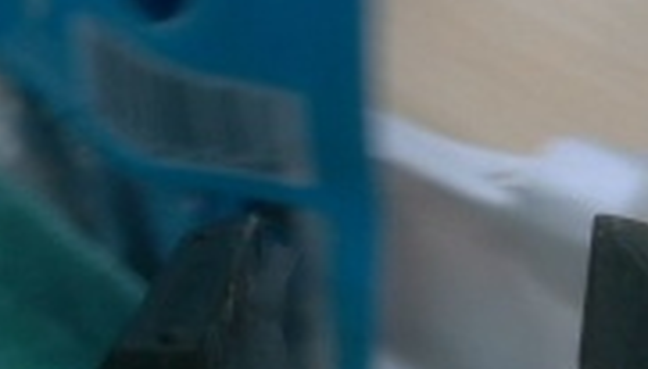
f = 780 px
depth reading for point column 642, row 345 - 84 millimeters
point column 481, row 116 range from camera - 406 millimeters
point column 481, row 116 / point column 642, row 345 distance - 329 millimeters
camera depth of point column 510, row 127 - 397 millimeters
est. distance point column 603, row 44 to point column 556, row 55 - 30 millimeters
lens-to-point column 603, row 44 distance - 448 millimeters
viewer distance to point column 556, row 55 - 443 millimeters
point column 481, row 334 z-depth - 293 millimeters
